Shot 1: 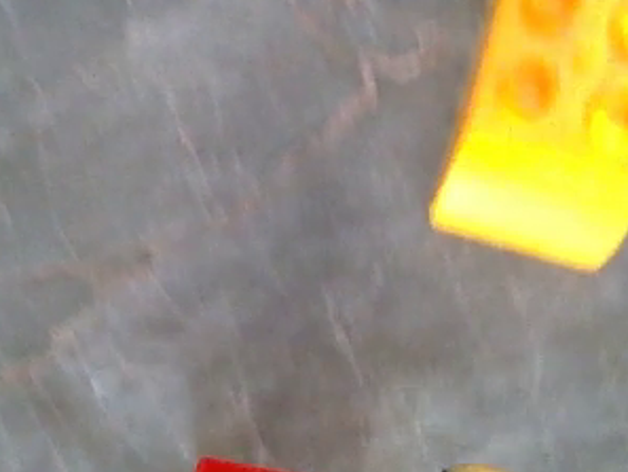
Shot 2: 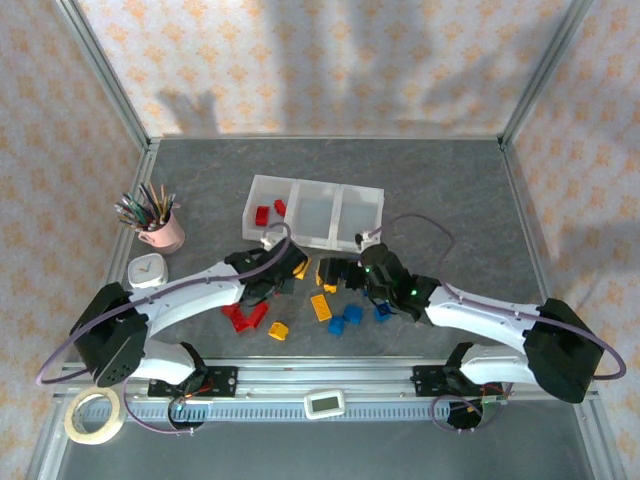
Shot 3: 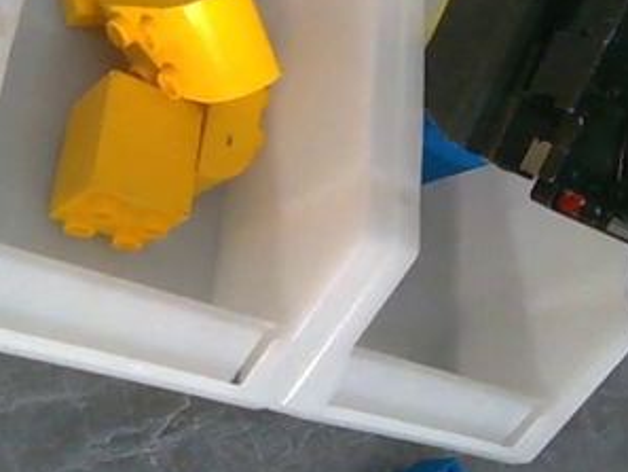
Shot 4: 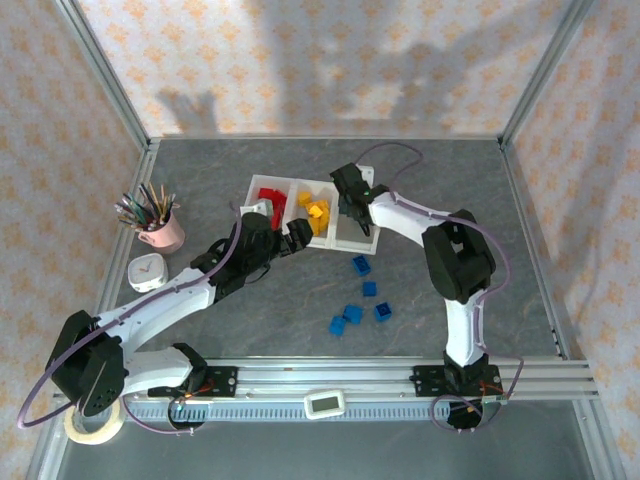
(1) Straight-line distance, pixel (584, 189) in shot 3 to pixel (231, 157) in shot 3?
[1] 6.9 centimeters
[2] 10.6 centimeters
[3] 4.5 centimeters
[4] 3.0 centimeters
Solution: [2] 10.6 centimeters
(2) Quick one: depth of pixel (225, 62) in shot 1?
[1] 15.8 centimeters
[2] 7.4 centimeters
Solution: [1] 15.8 centimeters
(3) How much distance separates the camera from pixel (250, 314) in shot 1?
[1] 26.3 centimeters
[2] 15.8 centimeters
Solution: [2] 15.8 centimeters
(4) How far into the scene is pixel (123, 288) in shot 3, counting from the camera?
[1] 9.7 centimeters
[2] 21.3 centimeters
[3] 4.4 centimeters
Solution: [2] 21.3 centimeters
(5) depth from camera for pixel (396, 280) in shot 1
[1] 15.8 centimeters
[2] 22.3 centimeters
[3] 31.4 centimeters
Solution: [1] 15.8 centimeters
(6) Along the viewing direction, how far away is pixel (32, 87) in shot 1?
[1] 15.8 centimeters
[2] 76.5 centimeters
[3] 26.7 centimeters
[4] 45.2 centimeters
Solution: [1] 15.8 centimeters
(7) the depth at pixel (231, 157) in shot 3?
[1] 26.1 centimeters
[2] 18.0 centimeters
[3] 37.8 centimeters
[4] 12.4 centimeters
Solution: [1] 26.1 centimeters
